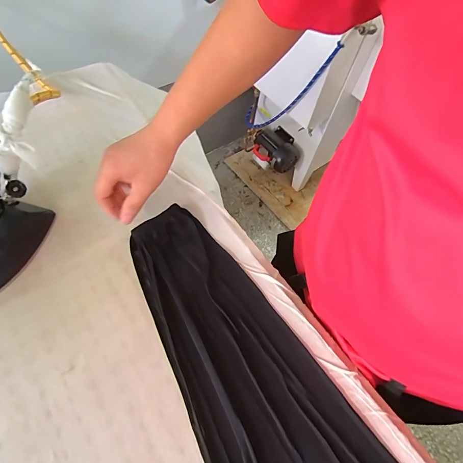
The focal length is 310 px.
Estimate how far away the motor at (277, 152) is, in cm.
149.8
